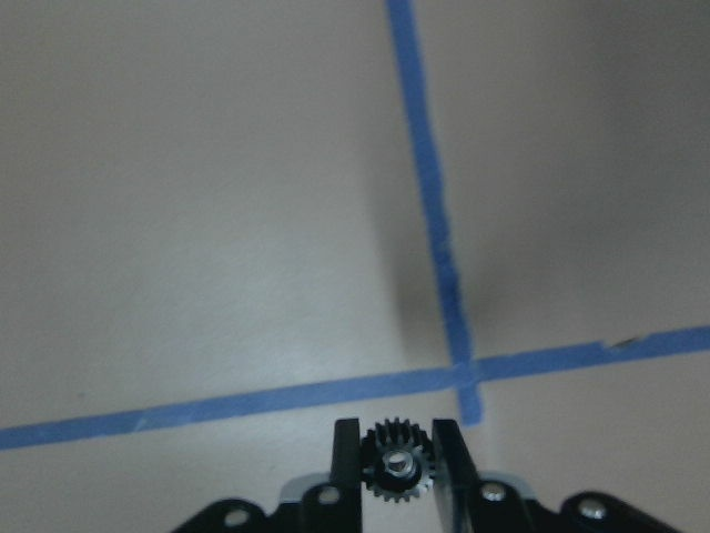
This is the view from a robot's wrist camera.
1. Give the depth of the surface at [683, 51] relative to the camera. Give it in inches.
7.4 inches
2. What's the 3D distance the surface at [262, 413] to the surface at [101, 258], in inches?
3.7 inches
3. How far does the camera sit from the surface at [181, 199], in inches?
8.3 inches
4. Looking at this photo, what's the depth of the surface at [23, 234], in inches?
8.6 inches
5. Guess how far the surface at [262, 413] is from the lens. Give it in inches.
8.6 inches
